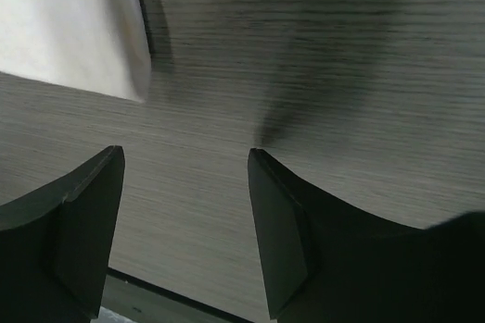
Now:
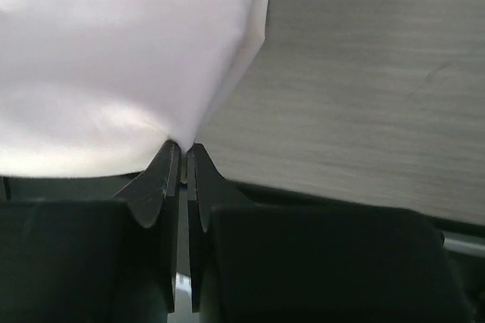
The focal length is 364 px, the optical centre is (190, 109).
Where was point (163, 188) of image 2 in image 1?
on the gripper
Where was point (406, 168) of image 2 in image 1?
out of view
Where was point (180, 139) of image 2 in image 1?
moved
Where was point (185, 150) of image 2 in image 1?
moved
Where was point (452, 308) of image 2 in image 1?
on the gripper
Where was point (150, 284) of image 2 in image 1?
on the gripper
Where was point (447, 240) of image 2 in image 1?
on the gripper
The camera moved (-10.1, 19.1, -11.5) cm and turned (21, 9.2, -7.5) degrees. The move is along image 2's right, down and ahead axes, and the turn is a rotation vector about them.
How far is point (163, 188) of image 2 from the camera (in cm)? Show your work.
Same point in image 1: it moves with the camera, so can't triangulate
Depth ~ 9.5 cm
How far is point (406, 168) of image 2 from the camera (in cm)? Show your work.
Same point in image 1: out of view, so can't triangulate
Depth ~ 28.2 cm
